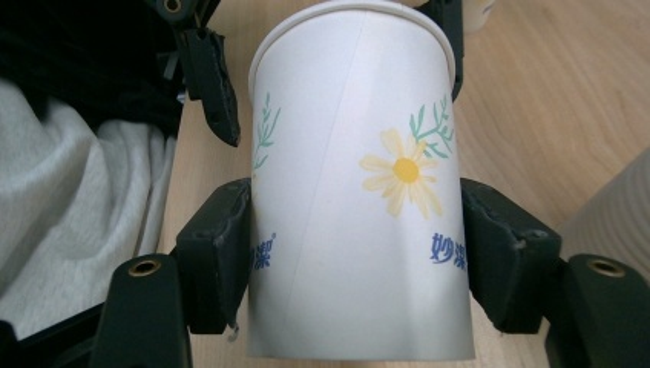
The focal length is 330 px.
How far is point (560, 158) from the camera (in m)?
0.229
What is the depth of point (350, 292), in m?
0.068
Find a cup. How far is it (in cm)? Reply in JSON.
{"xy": [359, 290], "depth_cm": 6.8}
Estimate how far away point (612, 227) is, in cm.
14.7
